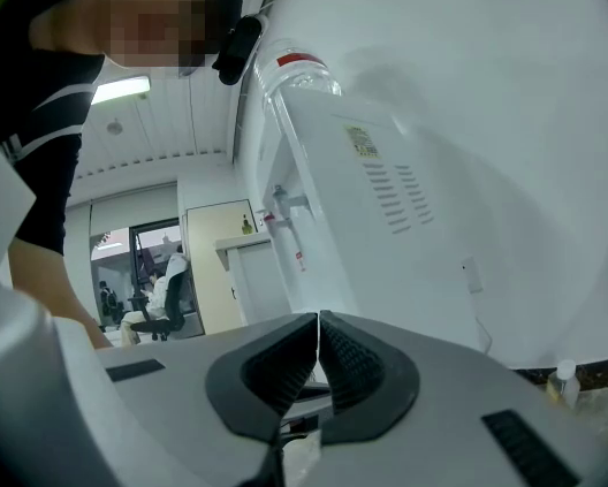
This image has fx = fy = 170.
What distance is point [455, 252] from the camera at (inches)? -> The camera is 11.8 in from point [455, 252].
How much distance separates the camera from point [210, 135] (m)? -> Looks like 2.324 m.
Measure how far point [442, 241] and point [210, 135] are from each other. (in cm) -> Approximately 321.5 cm.
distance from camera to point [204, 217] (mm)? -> Maybe 2226 mm.
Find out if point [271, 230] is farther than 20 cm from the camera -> yep
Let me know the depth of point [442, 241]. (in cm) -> It's 28.6 cm away.
